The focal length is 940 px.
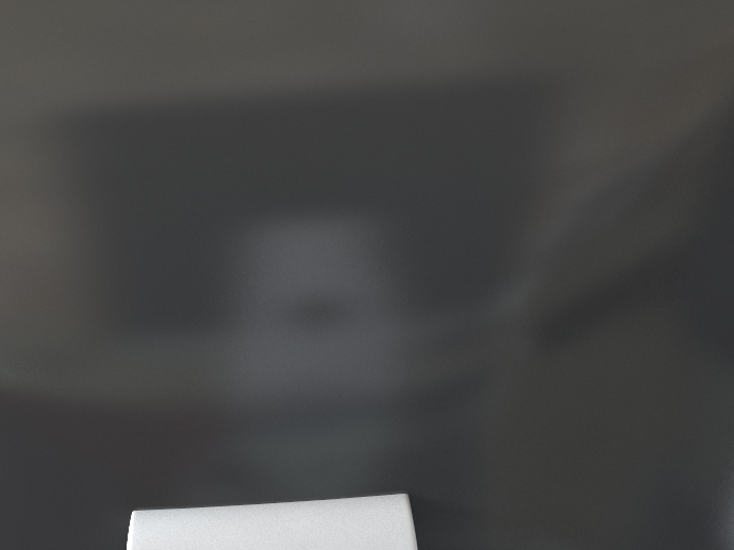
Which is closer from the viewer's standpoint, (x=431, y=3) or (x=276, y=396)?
(x=431, y=3)

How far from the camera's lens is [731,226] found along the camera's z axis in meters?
0.35

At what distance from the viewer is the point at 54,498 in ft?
1.16

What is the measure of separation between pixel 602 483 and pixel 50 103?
0.25m

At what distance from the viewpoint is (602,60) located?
1.07 ft

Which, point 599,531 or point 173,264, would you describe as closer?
point 173,264

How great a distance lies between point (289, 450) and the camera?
1.16 ft

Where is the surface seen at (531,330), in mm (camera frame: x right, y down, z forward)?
(59, 20, 345)

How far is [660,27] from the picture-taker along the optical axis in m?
0.33

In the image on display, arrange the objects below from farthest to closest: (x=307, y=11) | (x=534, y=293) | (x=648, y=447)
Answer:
1. (x=648, y=447)
2. (x=534, y=293)
3. (x=307, y=11)

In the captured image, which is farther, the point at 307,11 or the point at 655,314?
the point at 655,314

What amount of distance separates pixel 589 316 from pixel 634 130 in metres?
0.07

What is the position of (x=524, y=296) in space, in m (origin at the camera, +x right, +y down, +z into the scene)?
(0.06, 0.01, 0.34)

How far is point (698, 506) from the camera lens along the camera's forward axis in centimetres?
39

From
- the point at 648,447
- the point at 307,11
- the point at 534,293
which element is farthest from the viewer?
the point at 648,447

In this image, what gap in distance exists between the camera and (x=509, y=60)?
324mm

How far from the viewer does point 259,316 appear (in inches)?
13.3

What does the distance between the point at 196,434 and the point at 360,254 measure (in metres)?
0.09

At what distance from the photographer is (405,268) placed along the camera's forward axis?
1.10 feet

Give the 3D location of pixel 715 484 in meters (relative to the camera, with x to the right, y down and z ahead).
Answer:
(0.14, 0.08, 0.38)

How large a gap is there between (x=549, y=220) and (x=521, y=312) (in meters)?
0.03

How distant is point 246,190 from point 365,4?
0.25ft

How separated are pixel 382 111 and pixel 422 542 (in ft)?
0.55
